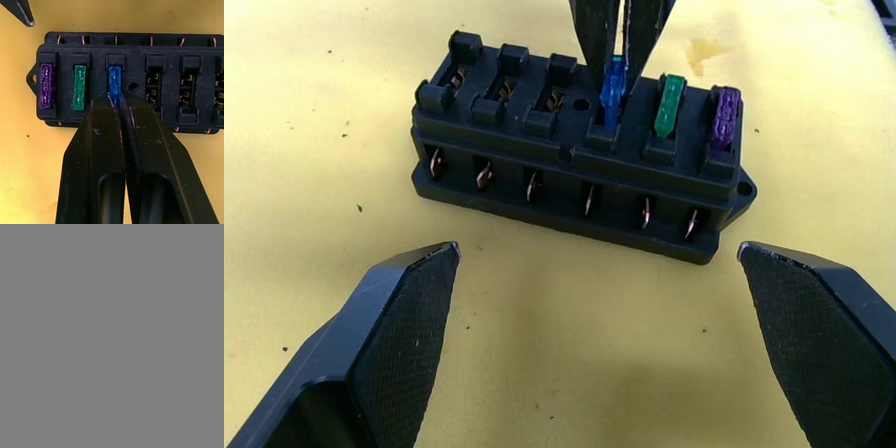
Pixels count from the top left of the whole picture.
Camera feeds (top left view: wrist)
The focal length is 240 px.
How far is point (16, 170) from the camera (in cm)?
14.0
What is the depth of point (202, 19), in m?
0.12
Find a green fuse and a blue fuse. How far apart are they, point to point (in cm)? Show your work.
Green fuse: at (80, 88), depth ≈ 11.0 cm
Blue fuse: at (114, 81), depth ≈ 10.3 cm
Difference across the image ≈ 1.5 cm
Depth difference = 11.0 − 10.3 = 0.7 cm
Distance = √(difference across the image² + depth difference²) = √(1.5² + 0.7²) = 1.7 cm
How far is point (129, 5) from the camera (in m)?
0.12
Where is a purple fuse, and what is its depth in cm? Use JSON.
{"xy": [47, 85], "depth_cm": 11.1}
